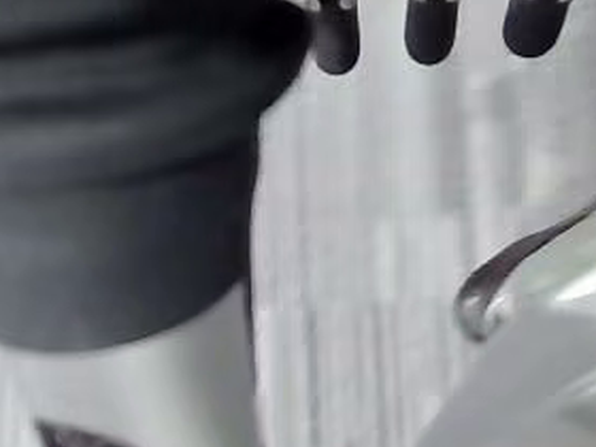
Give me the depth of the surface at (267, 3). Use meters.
0.062 m

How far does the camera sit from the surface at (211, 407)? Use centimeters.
8.4 cm

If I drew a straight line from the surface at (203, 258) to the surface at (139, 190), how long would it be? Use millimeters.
11 mm

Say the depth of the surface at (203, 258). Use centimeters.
6.9 cm

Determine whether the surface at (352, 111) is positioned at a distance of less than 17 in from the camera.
Nope

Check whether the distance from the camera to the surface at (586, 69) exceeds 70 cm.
Nope

